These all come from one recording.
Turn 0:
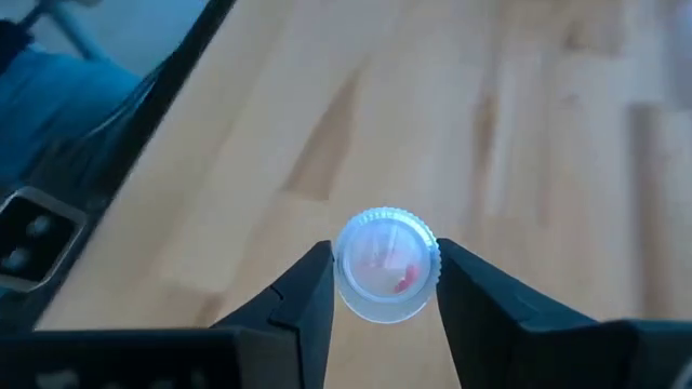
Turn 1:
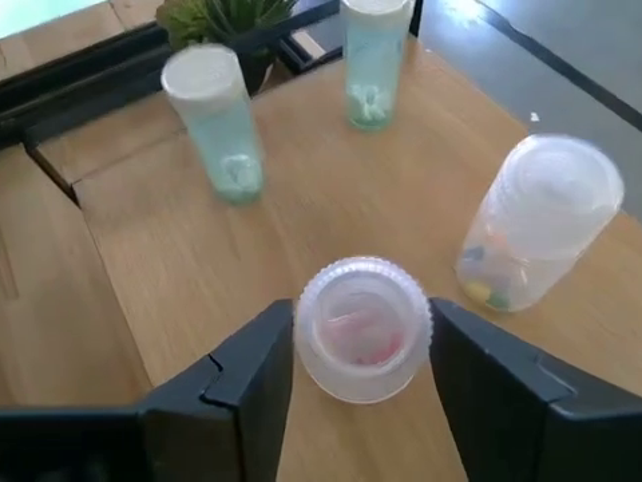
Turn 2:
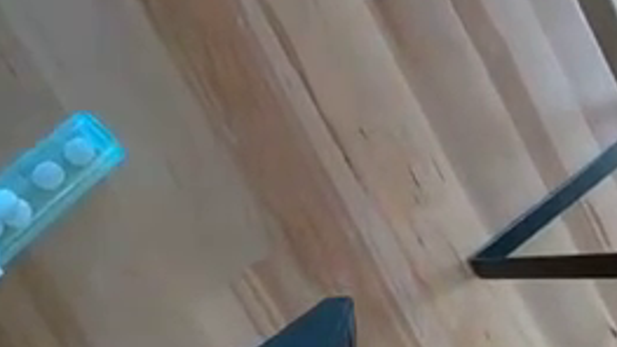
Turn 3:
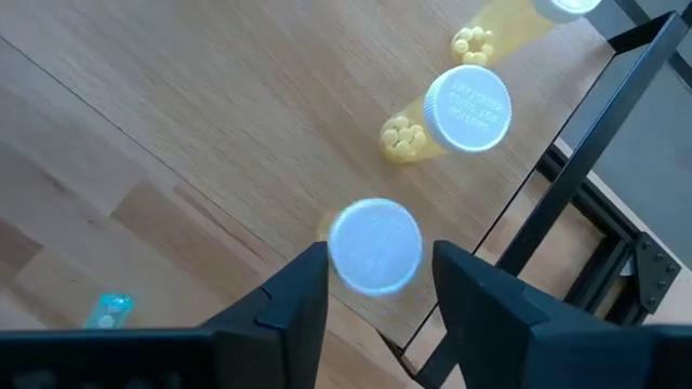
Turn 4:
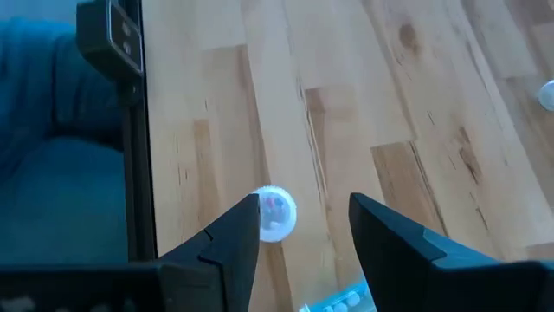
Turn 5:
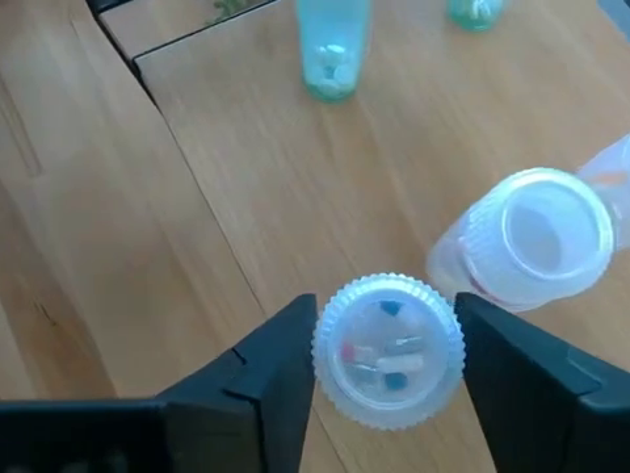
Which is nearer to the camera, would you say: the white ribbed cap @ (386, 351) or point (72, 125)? The white ribbed cap @ (386, 351).
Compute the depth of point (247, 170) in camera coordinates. 16.5 centimetres.
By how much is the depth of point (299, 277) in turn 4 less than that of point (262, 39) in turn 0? 6.4 centimetres.
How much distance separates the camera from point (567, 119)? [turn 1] 151.6 centimetres.
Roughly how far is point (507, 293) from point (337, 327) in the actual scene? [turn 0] 13.2 centimetres.
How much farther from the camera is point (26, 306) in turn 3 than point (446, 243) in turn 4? 18.7 centimetres.
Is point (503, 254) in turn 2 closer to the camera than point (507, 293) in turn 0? No.
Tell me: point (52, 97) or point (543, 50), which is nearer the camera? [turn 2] Point (52, 97).
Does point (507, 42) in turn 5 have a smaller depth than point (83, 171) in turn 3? Yes.
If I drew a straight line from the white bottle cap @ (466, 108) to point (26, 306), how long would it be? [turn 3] 32.9 centimetres.
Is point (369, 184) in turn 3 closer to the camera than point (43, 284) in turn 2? Yes.
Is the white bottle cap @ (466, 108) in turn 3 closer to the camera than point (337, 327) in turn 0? Yes.
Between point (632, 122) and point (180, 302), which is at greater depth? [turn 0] Point (632, 122).
